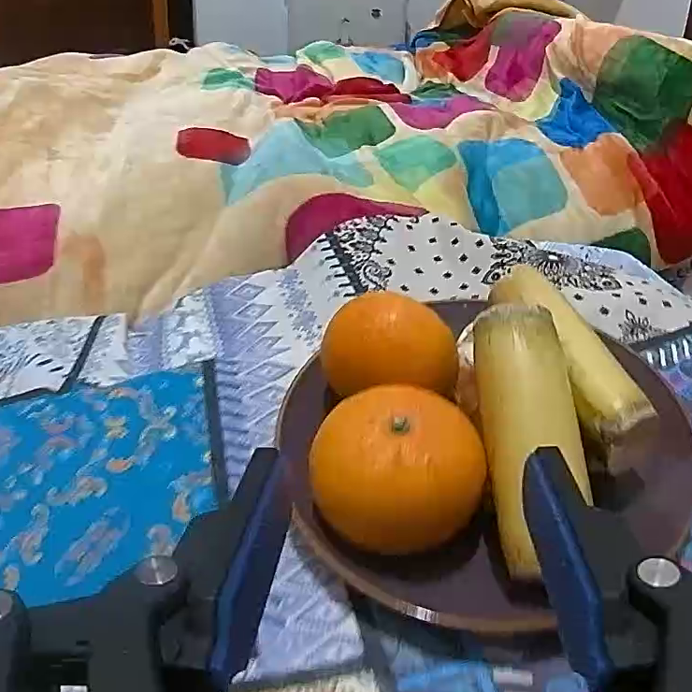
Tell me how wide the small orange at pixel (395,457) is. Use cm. 6.4 centimeters.
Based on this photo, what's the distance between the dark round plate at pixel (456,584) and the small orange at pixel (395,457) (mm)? 59 millimeters.
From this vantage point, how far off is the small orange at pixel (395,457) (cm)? 19.4 centimeters.
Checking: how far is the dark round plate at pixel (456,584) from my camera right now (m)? 0.203 meters.
